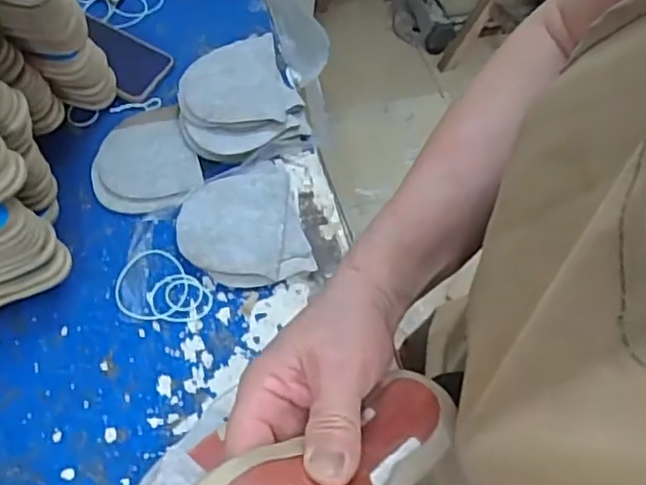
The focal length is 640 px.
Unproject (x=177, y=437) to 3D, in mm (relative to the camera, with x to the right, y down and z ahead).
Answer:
(-120, 160, 522)

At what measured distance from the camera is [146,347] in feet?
1.829

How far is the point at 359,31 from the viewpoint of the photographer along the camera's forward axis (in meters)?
1.754

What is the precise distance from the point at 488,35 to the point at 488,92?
4.691 ft

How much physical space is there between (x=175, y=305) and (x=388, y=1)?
144.5cm

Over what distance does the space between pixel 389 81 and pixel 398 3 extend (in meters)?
0.297

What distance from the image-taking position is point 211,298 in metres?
0.589

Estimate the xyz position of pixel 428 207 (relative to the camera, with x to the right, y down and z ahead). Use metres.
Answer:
(0.055, -0.019, 0.349)

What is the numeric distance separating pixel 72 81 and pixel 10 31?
83 millimetres

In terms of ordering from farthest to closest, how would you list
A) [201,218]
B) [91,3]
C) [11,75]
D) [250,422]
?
[91,3] → [201,218] → [11,75] → [250,422]

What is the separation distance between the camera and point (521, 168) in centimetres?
28.1

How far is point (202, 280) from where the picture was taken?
23.38 inches

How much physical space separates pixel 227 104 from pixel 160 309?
222 millimetres

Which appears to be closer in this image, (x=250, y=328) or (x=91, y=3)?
(x=250, y=328)

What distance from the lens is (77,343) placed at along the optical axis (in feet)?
1.802

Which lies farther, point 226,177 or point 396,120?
point 396,120

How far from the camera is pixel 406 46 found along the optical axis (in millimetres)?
1729

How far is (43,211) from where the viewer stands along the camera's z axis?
1.855 feet

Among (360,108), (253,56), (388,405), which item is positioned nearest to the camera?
(388,405)

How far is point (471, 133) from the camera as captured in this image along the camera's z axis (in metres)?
0.363

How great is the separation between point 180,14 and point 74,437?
507 mm

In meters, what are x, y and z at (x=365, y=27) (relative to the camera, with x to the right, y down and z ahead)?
(0.114, -0.585, 1.769)
